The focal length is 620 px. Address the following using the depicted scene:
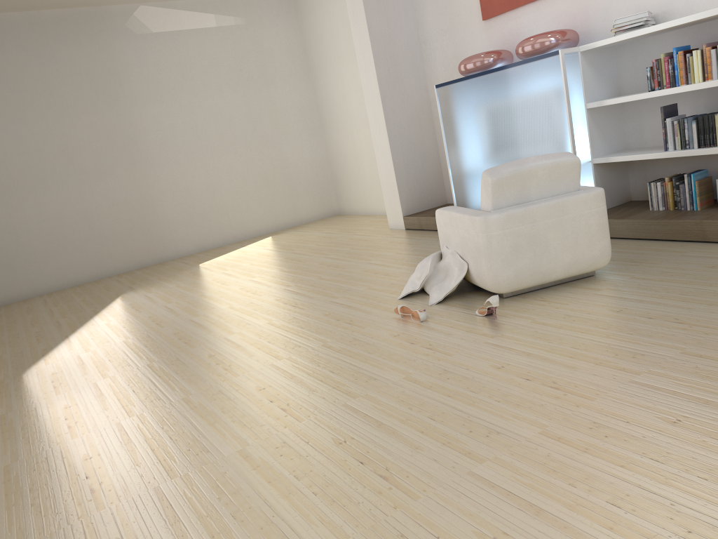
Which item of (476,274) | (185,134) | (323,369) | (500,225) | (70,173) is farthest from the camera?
(185,134)

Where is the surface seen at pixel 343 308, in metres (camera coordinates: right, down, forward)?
(-0.11, 0.29, 4.63)

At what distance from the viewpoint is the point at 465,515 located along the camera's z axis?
1.95m

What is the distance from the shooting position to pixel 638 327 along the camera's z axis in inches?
124

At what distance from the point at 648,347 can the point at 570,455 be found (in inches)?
39.6

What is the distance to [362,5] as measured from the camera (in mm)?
7068

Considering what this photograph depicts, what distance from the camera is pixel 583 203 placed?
3952mm

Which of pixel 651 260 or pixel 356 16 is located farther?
pixel 356 16

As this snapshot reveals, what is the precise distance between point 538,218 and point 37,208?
22.7 ft

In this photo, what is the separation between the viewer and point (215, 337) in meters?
4.56

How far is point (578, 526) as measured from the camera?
1.80 metres

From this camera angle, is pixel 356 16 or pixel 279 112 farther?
pixel 279 112

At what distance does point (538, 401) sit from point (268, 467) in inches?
45.1

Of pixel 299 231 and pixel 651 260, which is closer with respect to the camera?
pixel 651 260

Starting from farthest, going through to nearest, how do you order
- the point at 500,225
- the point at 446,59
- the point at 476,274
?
the point at 446,59
the point at 476,274
the point at 500,225

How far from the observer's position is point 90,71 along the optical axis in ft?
27.6

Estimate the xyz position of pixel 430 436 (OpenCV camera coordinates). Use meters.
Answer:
(0.29, 0.67, 2.49)

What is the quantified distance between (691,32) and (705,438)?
12.6 feet

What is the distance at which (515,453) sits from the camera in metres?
2.25

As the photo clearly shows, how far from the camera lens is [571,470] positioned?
6.81 ft

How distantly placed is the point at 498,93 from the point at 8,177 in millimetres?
6268

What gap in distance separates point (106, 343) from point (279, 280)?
174 centimetres

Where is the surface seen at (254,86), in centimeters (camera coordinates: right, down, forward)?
(-161, -282, 961)
